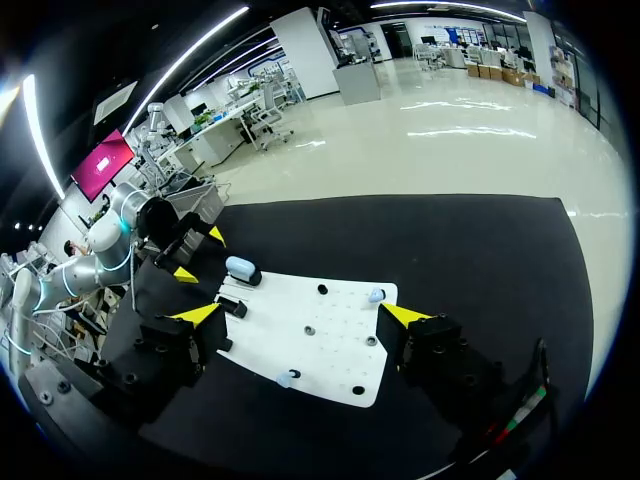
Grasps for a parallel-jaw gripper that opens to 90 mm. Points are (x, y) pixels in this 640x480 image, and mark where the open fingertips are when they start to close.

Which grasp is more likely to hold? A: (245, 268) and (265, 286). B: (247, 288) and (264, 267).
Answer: B

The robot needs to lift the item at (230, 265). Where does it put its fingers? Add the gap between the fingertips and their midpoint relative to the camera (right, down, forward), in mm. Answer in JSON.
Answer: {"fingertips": [[242, 289], [261, 262]], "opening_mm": 54, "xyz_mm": [-91, 69, 333]}

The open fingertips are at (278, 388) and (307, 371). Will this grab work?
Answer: Yes

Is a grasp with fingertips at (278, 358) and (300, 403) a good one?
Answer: Yes

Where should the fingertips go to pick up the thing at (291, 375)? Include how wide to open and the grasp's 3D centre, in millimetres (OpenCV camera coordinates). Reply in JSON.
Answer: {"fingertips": [[288, 395], [295, 361]], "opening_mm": 46, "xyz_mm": [-20, 174, 211]}

